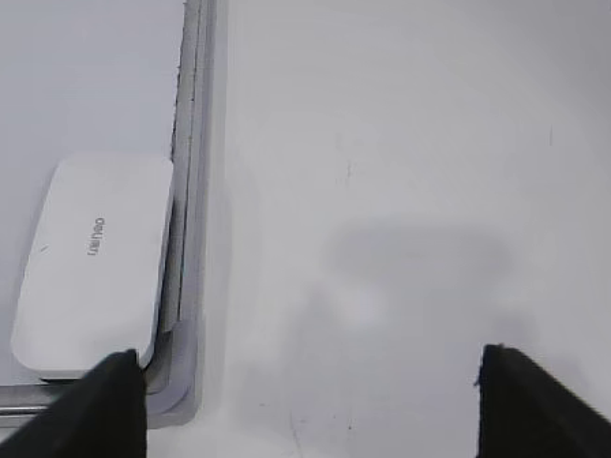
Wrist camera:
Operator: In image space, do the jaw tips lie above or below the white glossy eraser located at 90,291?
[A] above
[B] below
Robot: [B]
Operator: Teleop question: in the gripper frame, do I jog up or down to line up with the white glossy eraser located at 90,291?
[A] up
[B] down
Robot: [B]
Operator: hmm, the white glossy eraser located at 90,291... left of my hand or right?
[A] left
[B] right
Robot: [A]
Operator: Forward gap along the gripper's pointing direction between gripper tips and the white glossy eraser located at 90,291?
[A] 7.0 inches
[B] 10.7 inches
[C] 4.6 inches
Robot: [A]
